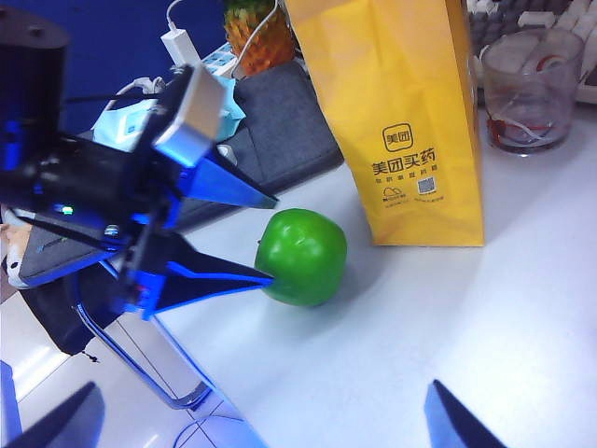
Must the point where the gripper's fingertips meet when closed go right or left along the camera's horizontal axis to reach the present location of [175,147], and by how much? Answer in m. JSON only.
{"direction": "left", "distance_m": 0.058}

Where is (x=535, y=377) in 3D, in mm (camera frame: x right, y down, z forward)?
(150, 100, 276)

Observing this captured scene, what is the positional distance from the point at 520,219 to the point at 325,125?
25.2 centimetres

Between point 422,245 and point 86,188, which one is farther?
point 422,245

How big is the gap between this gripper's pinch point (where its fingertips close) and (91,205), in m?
0.213

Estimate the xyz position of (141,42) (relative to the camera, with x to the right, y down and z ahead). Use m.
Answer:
(-0.280, -0.310, 0.734)

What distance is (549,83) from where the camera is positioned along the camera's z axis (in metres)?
0.354

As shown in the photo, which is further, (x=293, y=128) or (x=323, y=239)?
(x=293, y=128)

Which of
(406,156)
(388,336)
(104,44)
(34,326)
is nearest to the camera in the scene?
(406,156)

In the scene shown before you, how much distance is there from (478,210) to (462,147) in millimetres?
62

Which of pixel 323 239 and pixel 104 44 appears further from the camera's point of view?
pixel 104 44

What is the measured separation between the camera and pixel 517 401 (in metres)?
0.270

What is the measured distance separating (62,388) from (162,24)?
52.86 inches

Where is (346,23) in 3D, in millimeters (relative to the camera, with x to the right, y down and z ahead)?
(25, -115, 247)

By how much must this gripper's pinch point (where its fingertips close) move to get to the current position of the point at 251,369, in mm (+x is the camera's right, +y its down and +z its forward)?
(-34, 82, 252)

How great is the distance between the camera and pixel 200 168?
0.322 meters

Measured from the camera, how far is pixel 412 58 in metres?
0.254

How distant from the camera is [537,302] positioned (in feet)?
1.014

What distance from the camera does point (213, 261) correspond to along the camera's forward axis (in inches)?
10.98

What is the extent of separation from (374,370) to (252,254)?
0.595 ft

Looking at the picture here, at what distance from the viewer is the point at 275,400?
0.322 meters

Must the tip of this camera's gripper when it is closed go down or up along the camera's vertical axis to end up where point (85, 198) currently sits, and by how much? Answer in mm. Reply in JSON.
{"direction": "up", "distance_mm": 52}

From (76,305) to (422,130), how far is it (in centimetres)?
87.2

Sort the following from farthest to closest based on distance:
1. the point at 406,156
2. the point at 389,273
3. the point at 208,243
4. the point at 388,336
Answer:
the point at 208,243
the point at 389,273
the point at 388,336
the point at 406,156

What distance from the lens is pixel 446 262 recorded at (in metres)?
0.358

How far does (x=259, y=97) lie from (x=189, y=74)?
0.404 metres

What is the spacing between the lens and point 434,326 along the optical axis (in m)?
0.322
